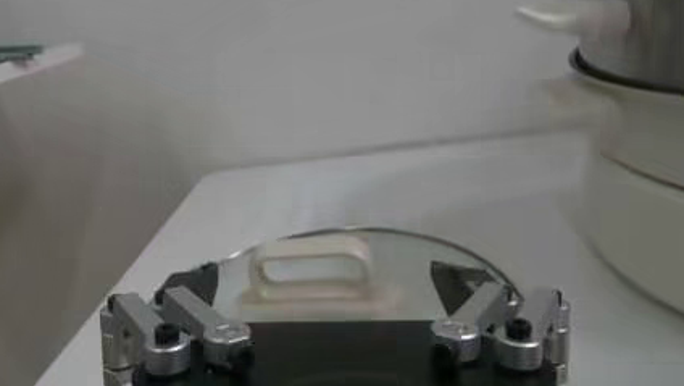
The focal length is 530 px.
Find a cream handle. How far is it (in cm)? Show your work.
Position in the image: (586, 15)
Edge pixels: (520, 16), (629, 16)
Size in the image = 629 − 520 = 109 px
Physical size ≈ 6.4 cm
Depth = focal length × physical size ÷ size in the image = 530 × 6.4 ÷ 109 = 31.1 cm
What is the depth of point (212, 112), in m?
0.731
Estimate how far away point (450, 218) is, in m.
0.495
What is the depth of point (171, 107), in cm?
73.6
